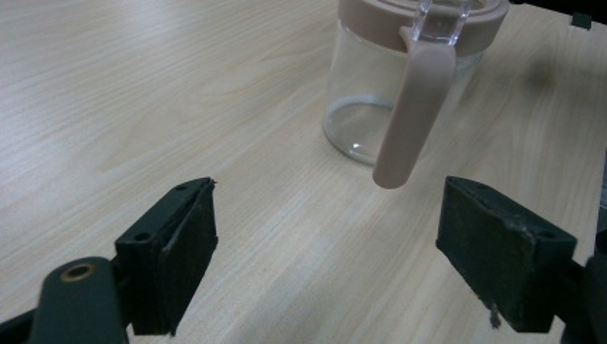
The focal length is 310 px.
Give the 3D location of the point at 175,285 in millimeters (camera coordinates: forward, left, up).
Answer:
(70, 29, -26)

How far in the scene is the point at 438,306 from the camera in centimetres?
14.2

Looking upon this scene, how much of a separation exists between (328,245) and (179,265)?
3.81 inches

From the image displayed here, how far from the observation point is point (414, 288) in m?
0.146

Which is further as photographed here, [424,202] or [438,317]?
[424,202]

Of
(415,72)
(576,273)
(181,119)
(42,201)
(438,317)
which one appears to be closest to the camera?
(576,273)

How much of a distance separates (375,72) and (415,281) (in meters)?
0.104

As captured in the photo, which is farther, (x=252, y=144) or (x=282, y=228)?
(x=252, y=144)

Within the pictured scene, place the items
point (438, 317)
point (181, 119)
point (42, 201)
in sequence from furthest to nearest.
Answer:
point (181, 119)
point (42, 201)
point (438, 317)

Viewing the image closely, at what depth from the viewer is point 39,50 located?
255 millimetres

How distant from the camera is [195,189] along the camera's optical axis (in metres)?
0.087

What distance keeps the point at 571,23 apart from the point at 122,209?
524 millimetres

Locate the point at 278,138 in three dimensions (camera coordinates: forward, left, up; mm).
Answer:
(208, 17, 23)

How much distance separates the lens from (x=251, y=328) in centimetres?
13.0

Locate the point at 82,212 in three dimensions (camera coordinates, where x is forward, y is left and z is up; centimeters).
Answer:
(15.9, 11.4, -2.1)

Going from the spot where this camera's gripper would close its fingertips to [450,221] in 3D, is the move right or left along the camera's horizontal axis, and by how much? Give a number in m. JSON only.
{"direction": "right", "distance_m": 0.034}

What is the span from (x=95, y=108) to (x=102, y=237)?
10.8 centimetres

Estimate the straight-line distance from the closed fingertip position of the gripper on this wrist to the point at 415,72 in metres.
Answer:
0.056

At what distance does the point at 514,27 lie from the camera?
364mm

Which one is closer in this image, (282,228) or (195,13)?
(282,228)

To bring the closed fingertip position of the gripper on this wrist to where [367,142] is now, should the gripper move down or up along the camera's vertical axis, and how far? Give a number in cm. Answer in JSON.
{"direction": "up", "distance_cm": 2.5}

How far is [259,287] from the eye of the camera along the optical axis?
0.465 ft

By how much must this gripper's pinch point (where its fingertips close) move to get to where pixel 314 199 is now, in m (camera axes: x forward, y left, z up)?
(0.063, 0.004, -0.008)

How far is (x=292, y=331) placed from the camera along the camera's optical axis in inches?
5.12

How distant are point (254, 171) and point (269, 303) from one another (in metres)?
0.078

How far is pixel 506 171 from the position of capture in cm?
20.4
